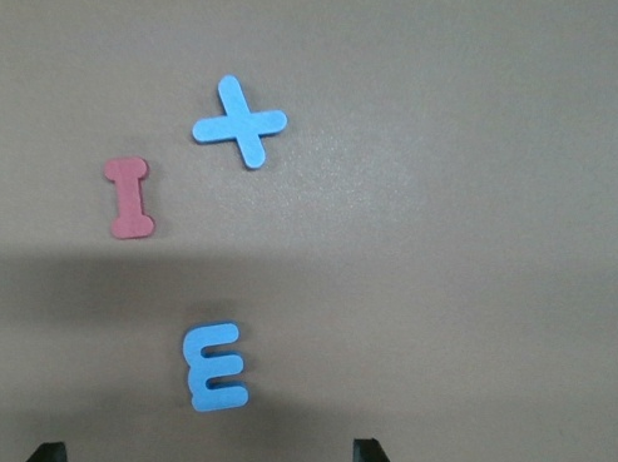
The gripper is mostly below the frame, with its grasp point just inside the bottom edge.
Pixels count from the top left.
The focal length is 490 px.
With respect to the gripper tips, the lateral displacement of the blue plus at (242,125) is 0.01 meters to the right.
The scene depth at the blue plus at (242,125) is 0.19 meters.
